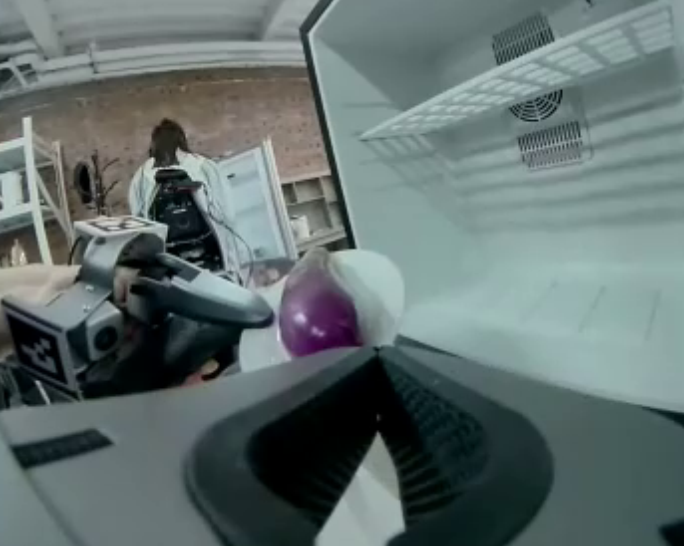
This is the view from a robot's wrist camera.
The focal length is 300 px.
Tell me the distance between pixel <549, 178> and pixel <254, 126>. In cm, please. 311.9
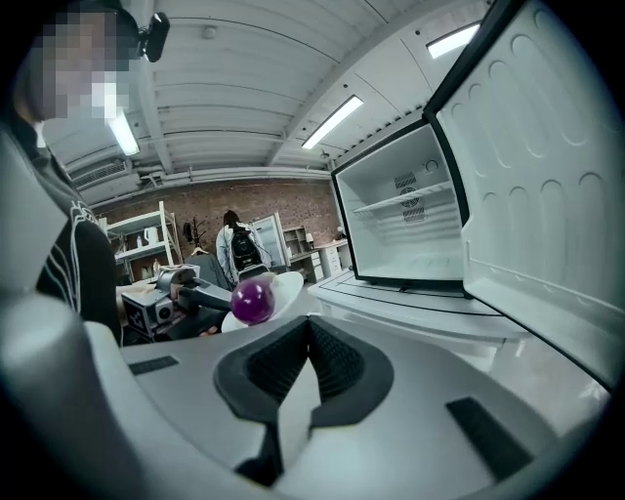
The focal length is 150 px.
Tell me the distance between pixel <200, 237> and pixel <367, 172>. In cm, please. 265.5
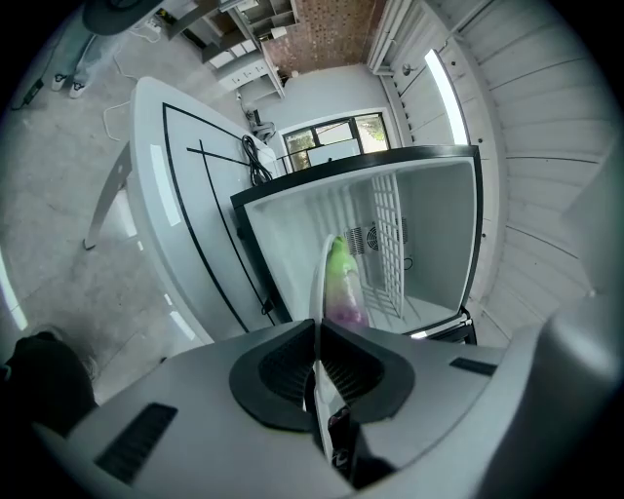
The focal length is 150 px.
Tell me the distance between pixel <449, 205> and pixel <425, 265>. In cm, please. 21.8
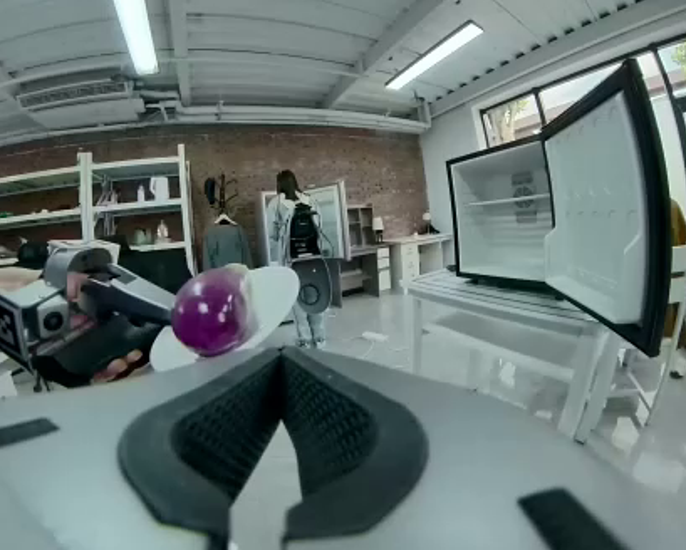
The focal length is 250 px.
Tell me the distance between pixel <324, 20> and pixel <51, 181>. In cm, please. 350.7
